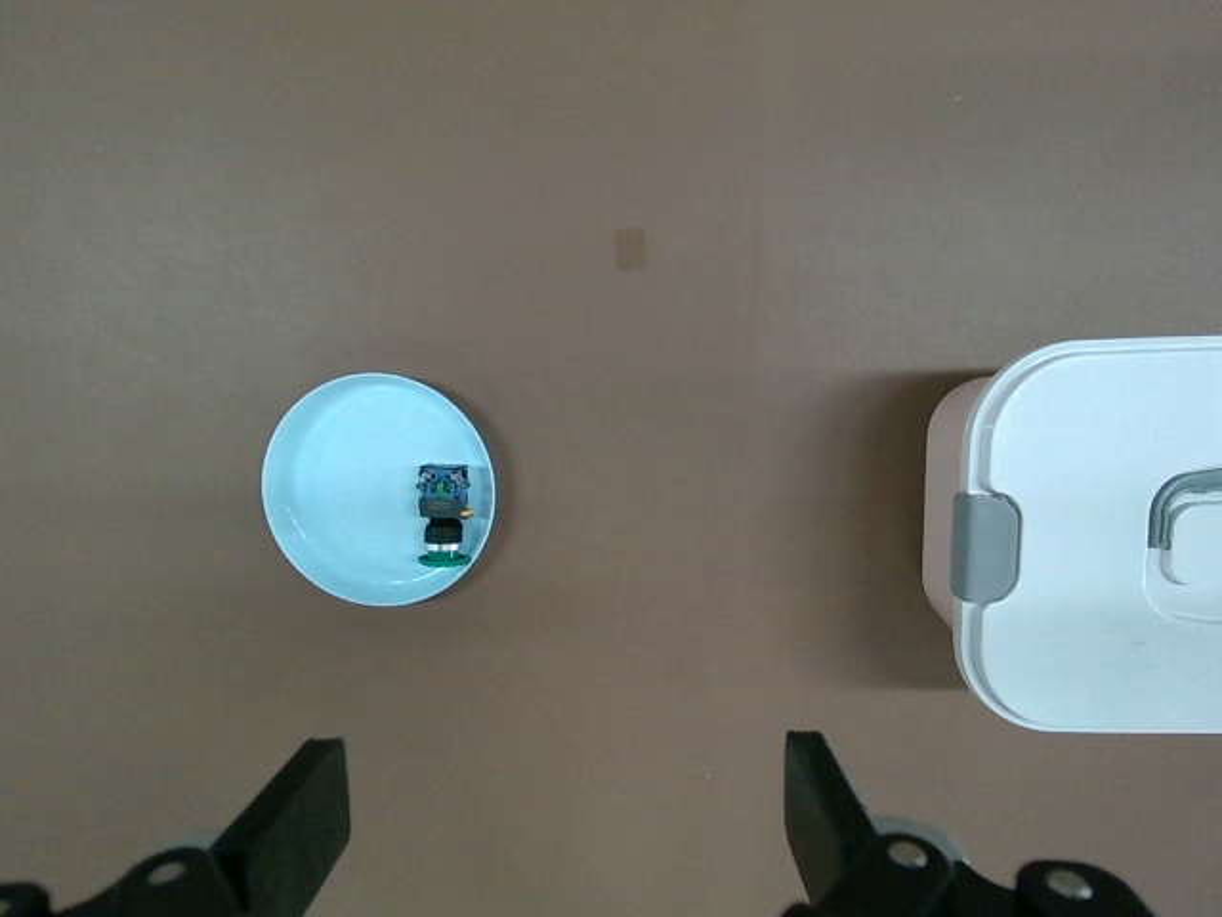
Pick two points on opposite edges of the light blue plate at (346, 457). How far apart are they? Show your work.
True size: about 18.3 cm
Opposite edges: (378, 375), (378, 604)
Size in pixels = 604 - 375 = 229 px
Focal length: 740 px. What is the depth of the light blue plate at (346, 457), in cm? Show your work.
Depth = focal length * true size / size in pixels = 740 * 18.3 / 229 = 59.1 cm
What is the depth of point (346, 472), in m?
0.593
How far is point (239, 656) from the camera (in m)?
0.619
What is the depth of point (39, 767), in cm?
63.8
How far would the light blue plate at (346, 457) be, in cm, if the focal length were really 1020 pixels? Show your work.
Depth = focal length * true size / size in pixels = 1020 * 18.3 / 229 = 81.5 cm
